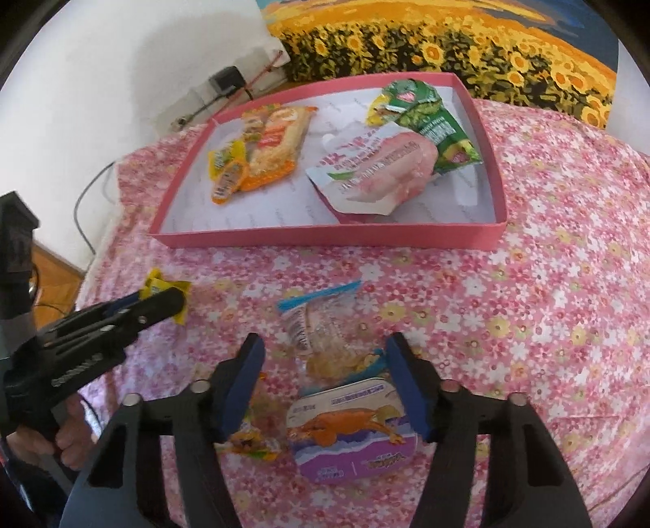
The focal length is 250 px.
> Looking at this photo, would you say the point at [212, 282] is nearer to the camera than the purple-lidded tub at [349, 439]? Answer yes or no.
No
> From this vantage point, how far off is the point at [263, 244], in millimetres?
172 mm
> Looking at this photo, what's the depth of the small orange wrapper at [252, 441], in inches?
4.0 in
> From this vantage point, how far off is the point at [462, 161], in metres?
0.124 m
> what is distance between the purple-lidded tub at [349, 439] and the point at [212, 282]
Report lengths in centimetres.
14.6 cm
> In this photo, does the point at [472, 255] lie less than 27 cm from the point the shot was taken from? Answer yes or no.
Yes
